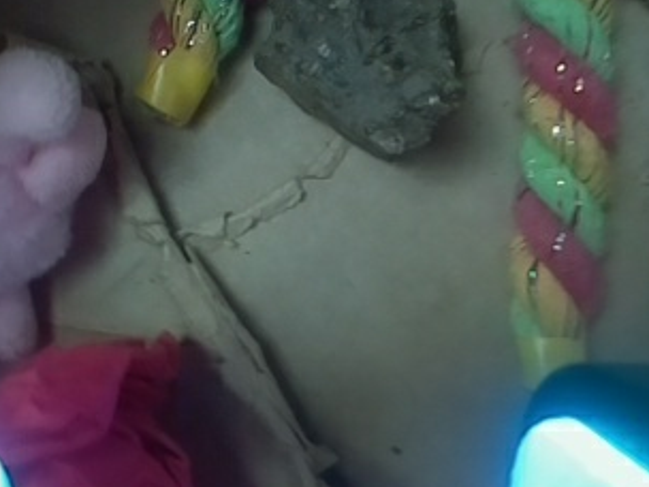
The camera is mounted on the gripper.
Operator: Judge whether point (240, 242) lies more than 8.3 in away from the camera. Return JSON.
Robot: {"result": false}
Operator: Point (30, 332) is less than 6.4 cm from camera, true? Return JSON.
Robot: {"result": false}
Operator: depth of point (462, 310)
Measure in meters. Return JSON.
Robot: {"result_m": 0.149}
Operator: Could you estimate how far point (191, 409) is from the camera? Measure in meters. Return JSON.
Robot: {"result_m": 0.143}
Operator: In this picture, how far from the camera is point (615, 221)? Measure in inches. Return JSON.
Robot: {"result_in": 5.8}
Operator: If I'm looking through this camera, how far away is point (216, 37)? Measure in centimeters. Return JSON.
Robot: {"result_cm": 13.1}
